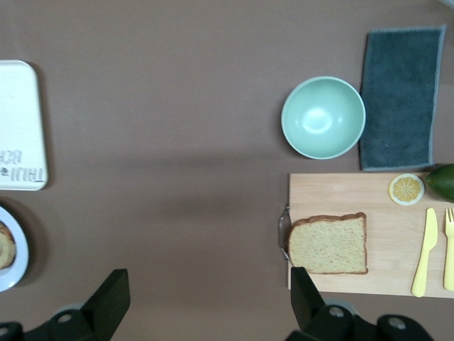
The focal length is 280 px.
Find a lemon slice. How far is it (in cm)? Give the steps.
Location: (406, 190)
Endpoints: (389, 189), (423, 189)
Size in pixels = 423 - 389 = 34 px
True size ~ 5.9 cm
Depth = focal length * true size / size in pixels = 280 * 5.9 / 34 = 48.6 cm
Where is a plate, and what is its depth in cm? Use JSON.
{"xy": [11, 273], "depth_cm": 59.7}
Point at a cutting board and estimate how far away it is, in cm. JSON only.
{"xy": [333, 195], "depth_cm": 51.1}
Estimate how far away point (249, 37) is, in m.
0.490
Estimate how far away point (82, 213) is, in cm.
58.9
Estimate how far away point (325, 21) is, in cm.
47.1
